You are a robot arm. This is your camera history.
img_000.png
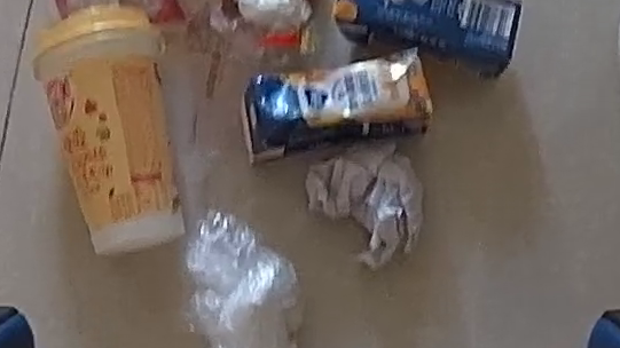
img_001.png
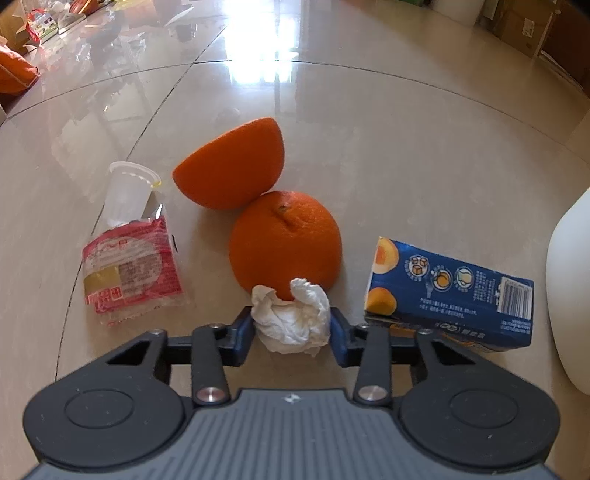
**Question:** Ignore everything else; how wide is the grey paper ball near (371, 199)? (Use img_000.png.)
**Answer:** About 0.061 m.

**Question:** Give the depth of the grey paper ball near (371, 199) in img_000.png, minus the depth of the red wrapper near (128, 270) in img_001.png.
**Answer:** 0.360 m.

